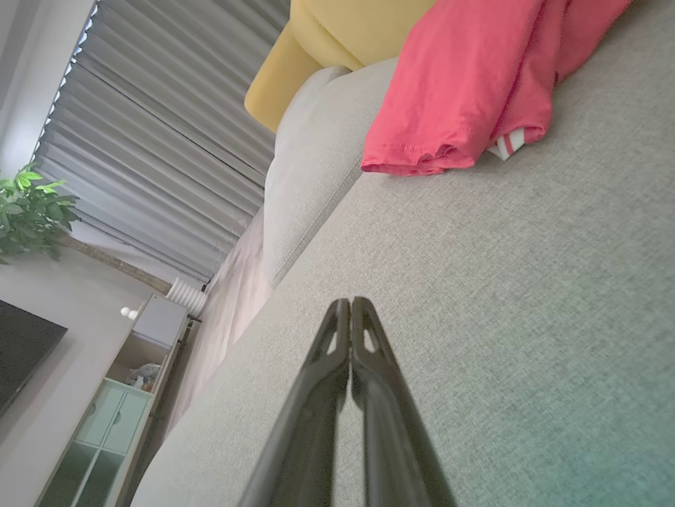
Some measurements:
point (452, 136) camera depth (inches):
7.8
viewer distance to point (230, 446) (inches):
11.4
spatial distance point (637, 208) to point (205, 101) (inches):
148.9
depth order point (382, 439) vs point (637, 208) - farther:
point (637, 208)
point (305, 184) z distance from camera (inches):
28.0
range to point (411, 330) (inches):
7.4
